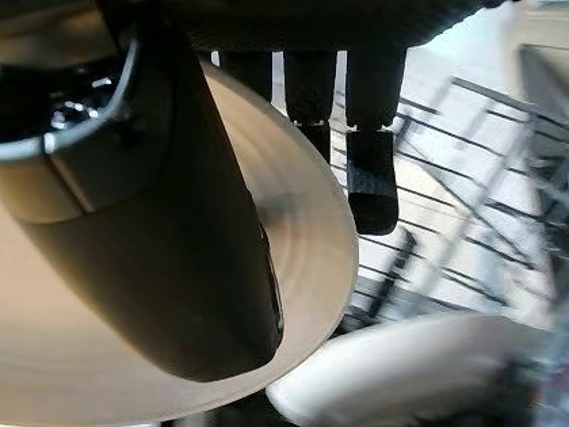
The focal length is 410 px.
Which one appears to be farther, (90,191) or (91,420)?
(91,420)

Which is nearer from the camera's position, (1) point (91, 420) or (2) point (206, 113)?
(2) point (206, 113)

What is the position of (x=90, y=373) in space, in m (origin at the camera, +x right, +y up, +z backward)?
(-0.083, -0.068, -0.174)

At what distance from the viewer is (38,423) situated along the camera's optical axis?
0.572 ft

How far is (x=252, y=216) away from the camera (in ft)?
0.25

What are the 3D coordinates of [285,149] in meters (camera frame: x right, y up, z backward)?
(0.000, 0.015, -0.096)

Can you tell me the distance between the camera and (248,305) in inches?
3.12

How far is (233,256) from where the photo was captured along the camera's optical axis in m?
0.07

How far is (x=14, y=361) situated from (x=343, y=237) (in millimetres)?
146

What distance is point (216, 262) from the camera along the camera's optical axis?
68 mm

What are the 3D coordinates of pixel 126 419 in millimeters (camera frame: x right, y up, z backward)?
(-70, -91, -182)

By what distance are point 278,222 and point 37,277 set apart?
9.2 centimetres

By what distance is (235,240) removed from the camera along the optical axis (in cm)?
6.9

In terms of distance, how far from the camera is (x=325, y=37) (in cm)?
7.1

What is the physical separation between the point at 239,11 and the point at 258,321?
0.188ft

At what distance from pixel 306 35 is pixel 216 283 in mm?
45

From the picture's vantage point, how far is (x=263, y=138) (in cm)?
9.3

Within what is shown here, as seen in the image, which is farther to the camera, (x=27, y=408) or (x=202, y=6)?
(x=27, y=408)

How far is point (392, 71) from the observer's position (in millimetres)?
108

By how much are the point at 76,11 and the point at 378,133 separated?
95mm
